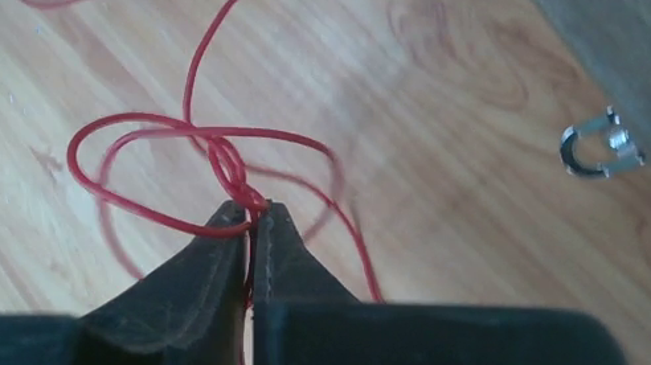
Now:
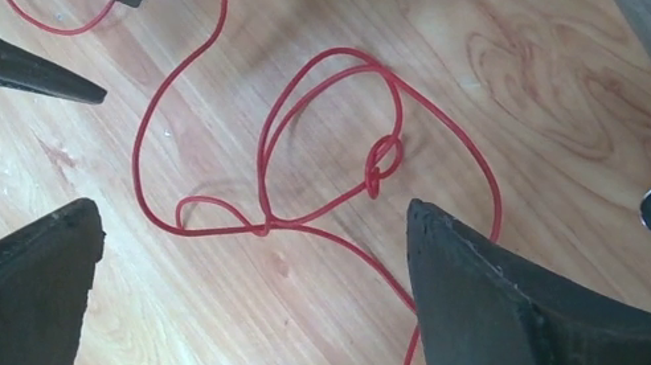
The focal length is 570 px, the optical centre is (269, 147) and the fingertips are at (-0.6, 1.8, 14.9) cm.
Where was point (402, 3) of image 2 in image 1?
out of view
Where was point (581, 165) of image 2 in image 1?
[499, 114]
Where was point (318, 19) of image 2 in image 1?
[252, 2]
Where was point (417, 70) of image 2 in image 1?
[344, 41]
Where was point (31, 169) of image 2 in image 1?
[25, 176]
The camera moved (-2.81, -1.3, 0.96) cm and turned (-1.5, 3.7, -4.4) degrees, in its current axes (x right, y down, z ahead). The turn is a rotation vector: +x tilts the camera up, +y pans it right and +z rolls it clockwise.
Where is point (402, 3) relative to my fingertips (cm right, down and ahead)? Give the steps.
Match in image 1: out of view, so can't triangulate
Estimated depth: about 16.1 cm
Right of the camera = (x - centre x) * depth / focal length = (402 - 269) * 16.1 / 570 = 3.8 cm
Down from the camera = (y - centre y) * depth / focal length = (3 - 147) * 16.1 / 570 = -4.1 cm
Offset = (right, down, depth) - fingertips = (3.8, -4.1, 16.1) - (-0.6, 1.8, 14.9) = (4.4, -5.9, 1.2) cm
Between the fingers? no
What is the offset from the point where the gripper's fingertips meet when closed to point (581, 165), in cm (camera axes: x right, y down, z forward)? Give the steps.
Match in image 1: (499, 114)
Lens distortion: small
With the camera's turn undone = (499, 114) rotated by (1.5, -3.7, 4.4) degrees = (460, 116)
Disparity in x = 460 - 581 = -121 px
Pixels from centre = 460 - 269 = 191 px
Depth = (focal length * move right - pixels from centre * move ahead) / disparity = (570 * (-2.81) - 191 * 0.96) / (-121) = (-1601.7 - 183.36) / (-121) = -1785.06 / (-121) = 14.8 cm
Right of the camera = (x - centre x) * depth / focal length = (581 - 269) * 14.8 / 570 = 8.1 cm
Down from the camera = (y - centre y) * depth / focal length = (165 - 147) * 14.8 / 570 = 0.5 cm
Offset = (right, down, depth) - fingertips = (8.1, 0.5, 14.8) - (-0.6, 1.8, 14.9) = (8.7, -1.3, -0.1) cm
Between the fingers? no
